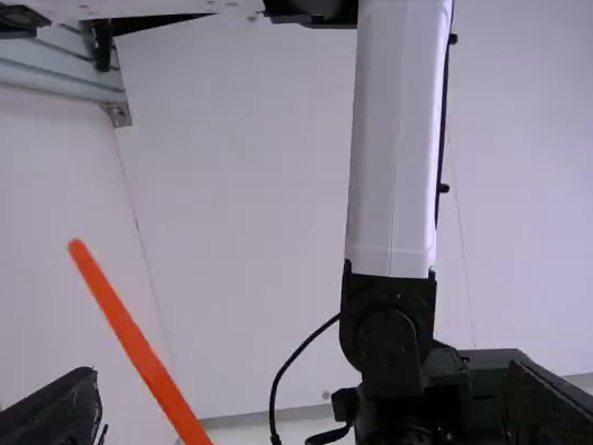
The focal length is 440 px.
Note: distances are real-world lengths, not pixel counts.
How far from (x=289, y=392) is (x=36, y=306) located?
0.53 m

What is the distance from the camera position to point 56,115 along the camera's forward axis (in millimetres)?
657

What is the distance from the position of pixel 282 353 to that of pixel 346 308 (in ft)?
2.16

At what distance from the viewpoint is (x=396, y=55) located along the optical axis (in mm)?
251

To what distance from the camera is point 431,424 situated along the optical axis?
275 millimetres

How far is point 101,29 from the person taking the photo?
28.52 inches

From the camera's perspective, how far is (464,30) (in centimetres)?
75.0

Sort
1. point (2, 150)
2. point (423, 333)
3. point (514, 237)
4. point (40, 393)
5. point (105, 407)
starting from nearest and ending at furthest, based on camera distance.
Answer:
point (40, 393), point (423, 333), point (2, 150), point (105, 407), point (514, 237)

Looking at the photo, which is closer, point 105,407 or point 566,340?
point 105,407

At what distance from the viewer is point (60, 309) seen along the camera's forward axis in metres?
0.60

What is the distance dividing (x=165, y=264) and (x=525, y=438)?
2.752 feet

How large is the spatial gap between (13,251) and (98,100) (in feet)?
1.04

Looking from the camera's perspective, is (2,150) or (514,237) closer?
(2,150)

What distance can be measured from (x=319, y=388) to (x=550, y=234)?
53.6 cm

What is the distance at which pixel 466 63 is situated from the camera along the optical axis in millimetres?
758

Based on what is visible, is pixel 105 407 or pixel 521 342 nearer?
pixel 105 407

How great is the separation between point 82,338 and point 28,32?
0.44 m

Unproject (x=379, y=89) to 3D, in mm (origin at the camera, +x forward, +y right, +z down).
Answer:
(255, 49, -78)

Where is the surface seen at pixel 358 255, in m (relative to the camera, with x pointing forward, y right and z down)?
(0.262, 0.037, 0.020)

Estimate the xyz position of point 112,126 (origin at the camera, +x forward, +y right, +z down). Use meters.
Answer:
(0.820, -0.344, -0.180)

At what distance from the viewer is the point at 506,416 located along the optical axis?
0.09 meters

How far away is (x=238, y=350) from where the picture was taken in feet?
2.91

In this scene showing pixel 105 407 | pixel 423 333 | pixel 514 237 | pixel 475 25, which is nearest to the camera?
pixel 423 333
